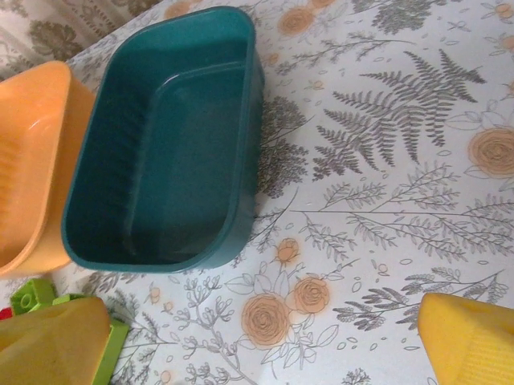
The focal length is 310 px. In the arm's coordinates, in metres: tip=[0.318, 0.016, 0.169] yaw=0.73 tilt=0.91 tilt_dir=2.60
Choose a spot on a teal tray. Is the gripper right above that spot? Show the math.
Teal tray: pixel (161, 198)
Going straight down, the gripper lands at: (337, 321)
Gap right in the image ~ -0.159 m
Gap up in the image ~ 0.117 m
Image right, in the arm's axes = (cos(yaw), sin(yaw)) = (cos(0.73), sin(0.73)) = (0.745, 0.667)
Image up, in the arm's axes = (-sin(yaw), cos(yaw)) = (-0.667, 0.745)
Move = gap right * image right + gap up * image up = -0.159 * (0.745, 0.667) + 0.117 * (-0.667, 0.745) = (-0.196, -0.019) m
New position = tip + move = (0.318, 0.016) + (-0.196, -0.019) = (0.122, -0.003) m
Length of the move = sqrt((-0.196)**2 + (-0.019)**2) = 0.197 m
Lined up (within 0.02 m)? 0.197 >= 0.02, so no
